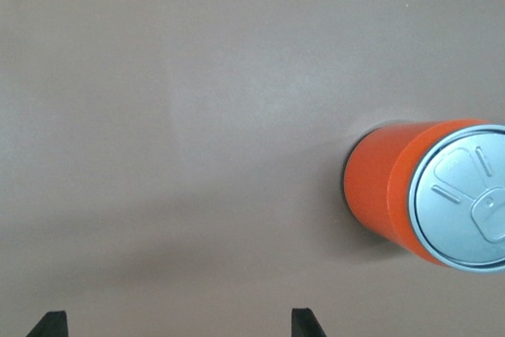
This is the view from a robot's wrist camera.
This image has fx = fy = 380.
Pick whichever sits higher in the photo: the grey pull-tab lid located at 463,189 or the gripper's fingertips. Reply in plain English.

The grey pull-tab lid located at 463,189 is higher in the photo.

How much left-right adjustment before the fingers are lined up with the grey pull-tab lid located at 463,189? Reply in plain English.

The lateral offset of the grey pull-tab lid located at 463,189 from the gripper fingertips is 30cm right.

